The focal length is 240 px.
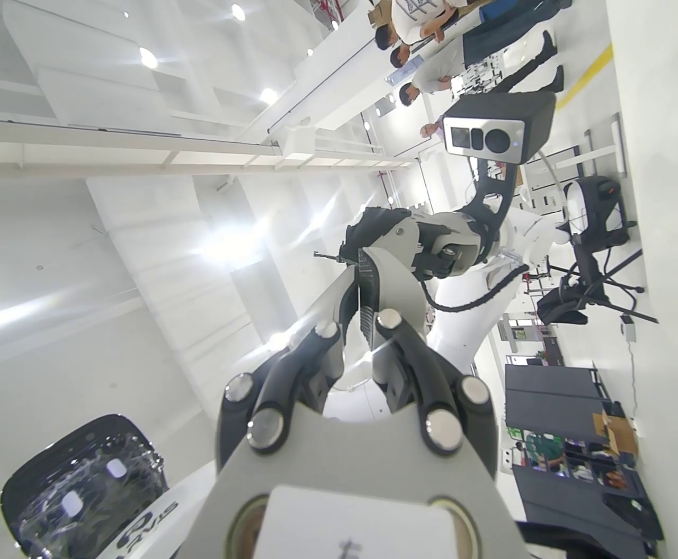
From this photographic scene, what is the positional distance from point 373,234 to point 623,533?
200.85 inches

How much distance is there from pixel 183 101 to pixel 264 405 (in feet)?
17.95

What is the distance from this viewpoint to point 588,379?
372.8 cm

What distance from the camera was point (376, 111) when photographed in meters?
6.79

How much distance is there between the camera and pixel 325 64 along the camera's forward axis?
15.552ft

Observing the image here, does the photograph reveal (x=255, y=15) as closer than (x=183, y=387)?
No

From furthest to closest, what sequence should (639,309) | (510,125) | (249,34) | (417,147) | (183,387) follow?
(417,147)
(249,34)
(183,387)
(639,309)
(510,125)

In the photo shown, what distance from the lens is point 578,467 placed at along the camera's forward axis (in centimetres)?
334.7

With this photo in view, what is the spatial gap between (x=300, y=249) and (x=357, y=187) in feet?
8.45

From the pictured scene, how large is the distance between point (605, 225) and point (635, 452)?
2.98 metres

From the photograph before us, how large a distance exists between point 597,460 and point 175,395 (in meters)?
6.09

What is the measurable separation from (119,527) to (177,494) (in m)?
0.17

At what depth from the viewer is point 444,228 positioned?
0.19m

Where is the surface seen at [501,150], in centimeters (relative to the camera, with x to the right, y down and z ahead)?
(10.2, -7.9, 16.8)

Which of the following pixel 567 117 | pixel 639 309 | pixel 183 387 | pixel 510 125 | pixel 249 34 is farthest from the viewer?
pixel 249 34

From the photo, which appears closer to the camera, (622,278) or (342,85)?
(622,278)

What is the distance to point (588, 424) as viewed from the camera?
11.187ft

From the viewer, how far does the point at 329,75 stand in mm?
4787

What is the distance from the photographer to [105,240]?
10.877ft

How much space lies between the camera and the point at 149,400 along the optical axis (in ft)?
10.88

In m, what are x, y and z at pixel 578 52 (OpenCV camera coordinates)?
(2.134, -2.038, 2.285)

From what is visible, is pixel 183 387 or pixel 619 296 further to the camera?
pixel 183 387

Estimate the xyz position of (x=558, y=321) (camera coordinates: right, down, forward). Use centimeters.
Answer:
(174.1, 52.8, 206.6)
